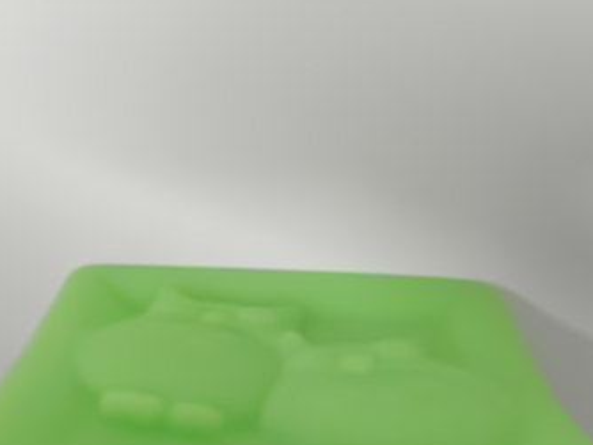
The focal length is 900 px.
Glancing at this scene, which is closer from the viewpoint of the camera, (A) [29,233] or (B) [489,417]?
(B) [489,417]

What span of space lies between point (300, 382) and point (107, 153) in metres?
0.037

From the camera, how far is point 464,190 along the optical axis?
10.4 cm

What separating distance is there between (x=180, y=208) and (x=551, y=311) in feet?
0.151

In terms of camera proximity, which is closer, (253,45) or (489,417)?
(489,417)

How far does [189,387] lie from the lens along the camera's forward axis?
0.269 feet

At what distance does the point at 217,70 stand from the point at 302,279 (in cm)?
2.6

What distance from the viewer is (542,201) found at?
10.5 cm

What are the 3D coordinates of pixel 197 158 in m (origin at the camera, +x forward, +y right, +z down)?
(0.103, -0.011, -0.007)

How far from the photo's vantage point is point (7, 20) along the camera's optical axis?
3.92 inches

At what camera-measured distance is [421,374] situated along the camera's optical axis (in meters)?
0.084

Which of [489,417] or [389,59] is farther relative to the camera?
[389,59]

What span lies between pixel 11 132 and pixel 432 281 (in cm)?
5.2

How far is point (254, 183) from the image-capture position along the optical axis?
0.341 ft

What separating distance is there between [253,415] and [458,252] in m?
0.037

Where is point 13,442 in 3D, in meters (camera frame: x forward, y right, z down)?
(0.073, -0.023, 0.018)

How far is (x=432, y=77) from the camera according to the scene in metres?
0.101

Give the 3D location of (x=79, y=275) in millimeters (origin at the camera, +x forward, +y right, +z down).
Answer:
(105, -25, 6)

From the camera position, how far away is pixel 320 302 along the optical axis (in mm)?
101

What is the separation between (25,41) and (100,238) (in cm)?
2.3

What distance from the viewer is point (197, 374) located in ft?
0.273
